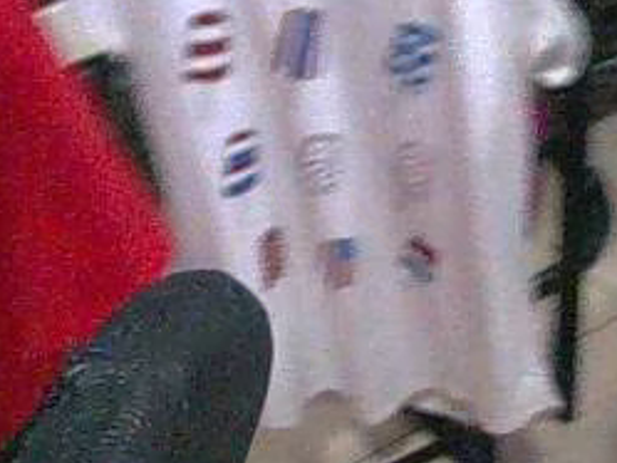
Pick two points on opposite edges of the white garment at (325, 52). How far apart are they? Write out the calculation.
Actual size ≈ 33.1 cm
Opposite edges: (135, 61), (583, 40)
Apparent size = √((583 − 135)² + (61 − 40)²) = 448 px
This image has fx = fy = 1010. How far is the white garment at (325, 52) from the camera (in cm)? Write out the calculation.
Distance = focal length × actual size / apparent size = 1010 × 33.1 / 448 = 74.6 cm
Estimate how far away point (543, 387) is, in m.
0.892
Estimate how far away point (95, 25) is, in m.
0.743
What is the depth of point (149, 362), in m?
0.079
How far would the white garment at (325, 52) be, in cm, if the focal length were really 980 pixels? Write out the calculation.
Distance = focal length × actual size / apparent size = 980 × 33.1 / 448 = 72.4 cm
